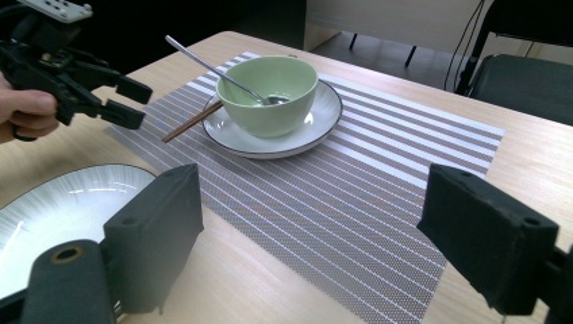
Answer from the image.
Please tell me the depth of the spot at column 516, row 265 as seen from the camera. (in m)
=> Somewhere near 0.066 m.
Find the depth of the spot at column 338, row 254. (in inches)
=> Maybe 10.3 in.
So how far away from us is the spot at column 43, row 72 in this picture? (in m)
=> Its depth is about 0.287 m.
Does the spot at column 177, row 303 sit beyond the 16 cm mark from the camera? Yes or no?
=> yes
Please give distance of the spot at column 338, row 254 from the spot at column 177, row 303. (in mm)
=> Straight line: 142 mm.
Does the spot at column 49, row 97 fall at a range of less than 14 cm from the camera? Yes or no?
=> no
